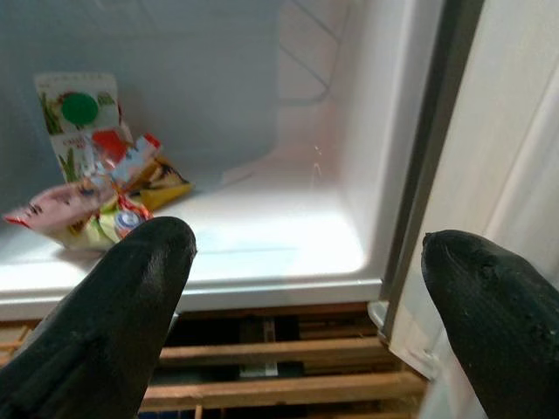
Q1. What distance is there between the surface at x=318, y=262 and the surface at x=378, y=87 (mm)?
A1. 136

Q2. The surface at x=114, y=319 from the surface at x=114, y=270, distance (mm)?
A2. 11

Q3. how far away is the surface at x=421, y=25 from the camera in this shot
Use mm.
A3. 168

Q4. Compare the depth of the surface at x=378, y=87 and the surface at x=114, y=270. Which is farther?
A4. surface at x=378, y=87

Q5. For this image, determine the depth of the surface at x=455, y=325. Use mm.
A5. 83

